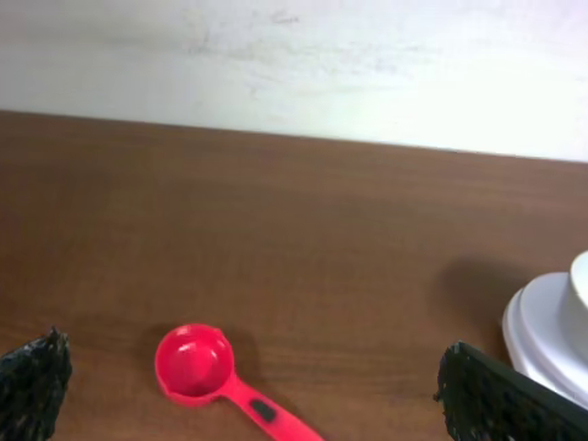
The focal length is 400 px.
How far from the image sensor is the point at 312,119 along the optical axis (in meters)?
0.631

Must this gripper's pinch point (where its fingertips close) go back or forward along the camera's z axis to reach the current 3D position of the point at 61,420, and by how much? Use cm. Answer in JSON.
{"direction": "forward", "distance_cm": 17.9}

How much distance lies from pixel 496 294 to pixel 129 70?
57.7 centimetres

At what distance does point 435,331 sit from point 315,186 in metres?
0.242

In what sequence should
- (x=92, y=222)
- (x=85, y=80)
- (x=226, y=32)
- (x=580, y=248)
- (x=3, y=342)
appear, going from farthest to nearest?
1. (x=85, y=80)
2. (x=226, y=32)
3. (x=580, y=248)
4. (x=92, y=222)
5. (x=3, y=342)

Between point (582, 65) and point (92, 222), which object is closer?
point (92, 222)

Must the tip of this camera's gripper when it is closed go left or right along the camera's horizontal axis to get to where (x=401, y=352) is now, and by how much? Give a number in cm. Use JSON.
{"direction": "right", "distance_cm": 10.1}

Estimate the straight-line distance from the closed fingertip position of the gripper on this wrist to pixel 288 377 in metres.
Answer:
0.245

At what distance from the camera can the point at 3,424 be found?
2.68 inches

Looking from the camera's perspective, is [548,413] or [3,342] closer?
[548,413]

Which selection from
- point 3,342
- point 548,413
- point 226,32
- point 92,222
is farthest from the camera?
point 226,32

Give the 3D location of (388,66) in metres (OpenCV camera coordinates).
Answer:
(0.134, -0.219, 0.578)

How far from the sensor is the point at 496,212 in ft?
1.739

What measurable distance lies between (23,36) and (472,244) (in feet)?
2.260

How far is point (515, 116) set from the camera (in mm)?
616

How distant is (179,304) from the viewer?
0.365m

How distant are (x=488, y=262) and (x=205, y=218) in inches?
12.64

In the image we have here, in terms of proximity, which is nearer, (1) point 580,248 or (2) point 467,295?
(2) point 467,295

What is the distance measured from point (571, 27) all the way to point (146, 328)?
0.629m

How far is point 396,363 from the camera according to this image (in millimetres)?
342

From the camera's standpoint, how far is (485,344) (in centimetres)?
36.7

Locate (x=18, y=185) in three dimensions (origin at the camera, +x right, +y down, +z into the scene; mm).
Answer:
(-352, -45, 479)

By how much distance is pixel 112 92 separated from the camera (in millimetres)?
613

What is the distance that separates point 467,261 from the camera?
1.479ft

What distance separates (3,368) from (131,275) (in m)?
0.336

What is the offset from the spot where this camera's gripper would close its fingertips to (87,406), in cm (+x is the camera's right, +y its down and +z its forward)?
(-14.6, 10.5, 18.9)

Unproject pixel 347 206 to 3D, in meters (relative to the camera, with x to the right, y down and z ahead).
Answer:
(0.066, -0.018, 0.509)
